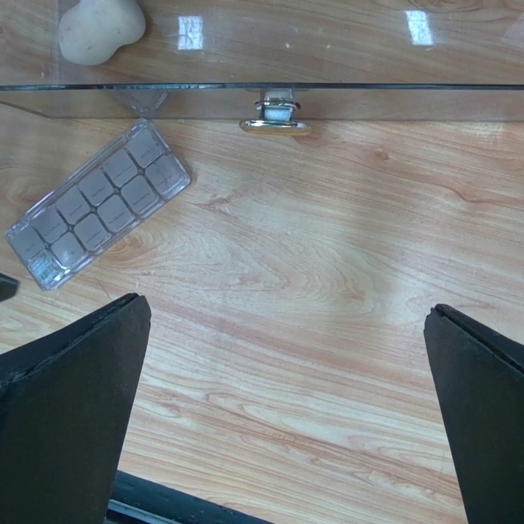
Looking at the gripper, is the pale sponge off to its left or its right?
Left.
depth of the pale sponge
Approx. 27.0 cm.
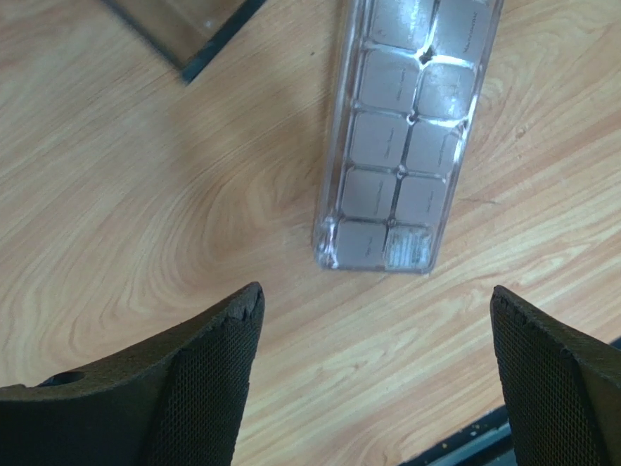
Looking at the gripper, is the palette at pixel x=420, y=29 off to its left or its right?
Right.
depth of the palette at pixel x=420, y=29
Approx. 15.4 cm.
